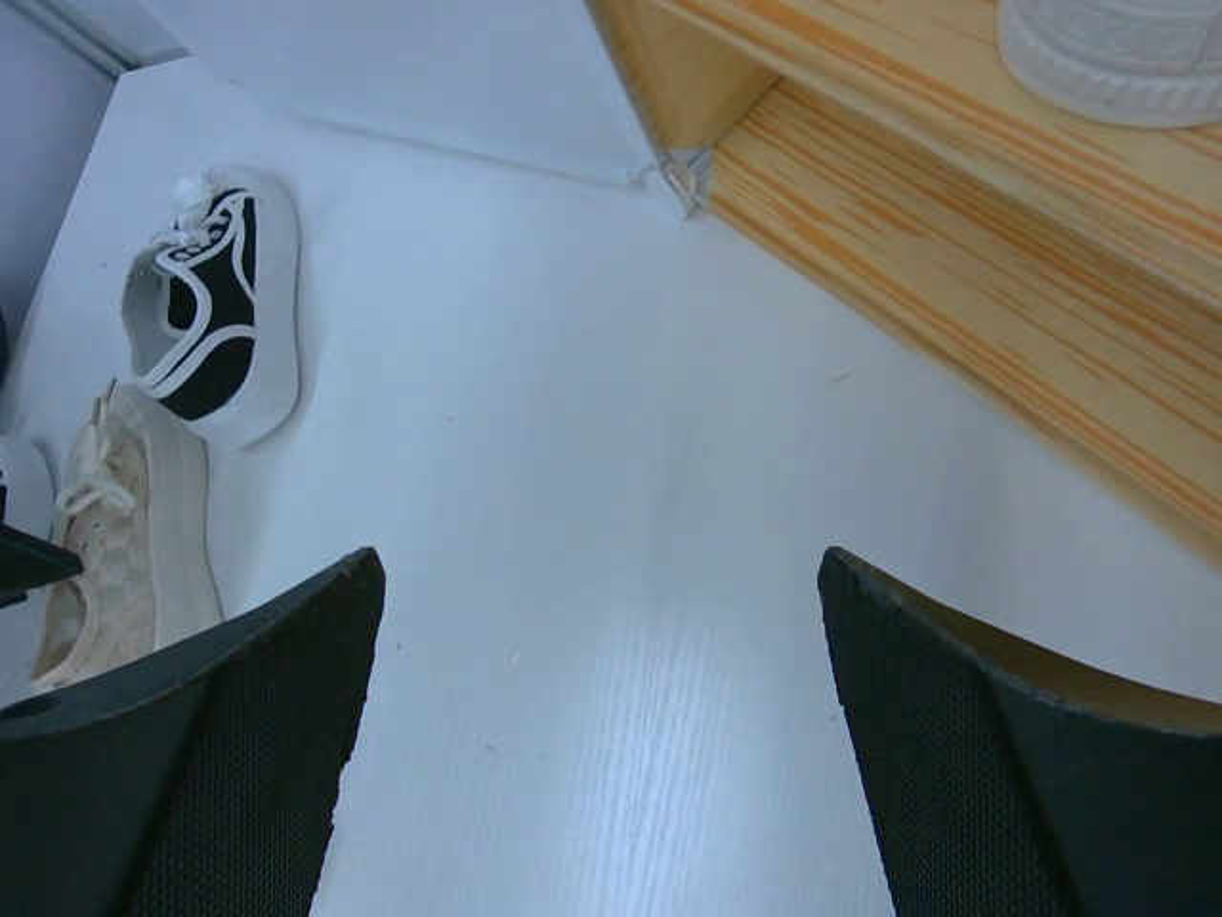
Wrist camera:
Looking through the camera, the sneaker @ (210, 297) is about 0.483 m away.
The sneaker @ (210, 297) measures 0.111 m across.
